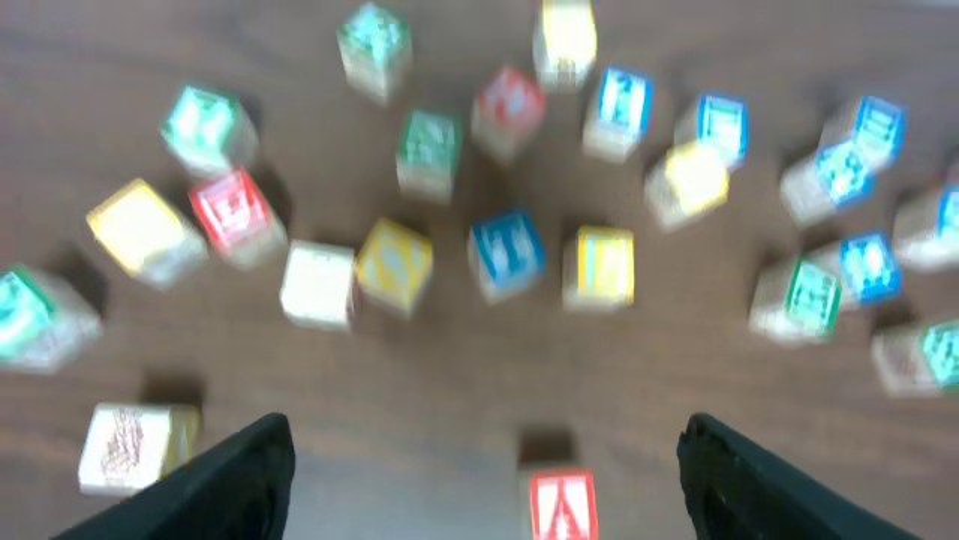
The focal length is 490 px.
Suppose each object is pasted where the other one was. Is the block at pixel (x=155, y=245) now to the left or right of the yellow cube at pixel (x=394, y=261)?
right
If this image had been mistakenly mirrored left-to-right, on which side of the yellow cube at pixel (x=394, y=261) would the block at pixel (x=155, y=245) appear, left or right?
right
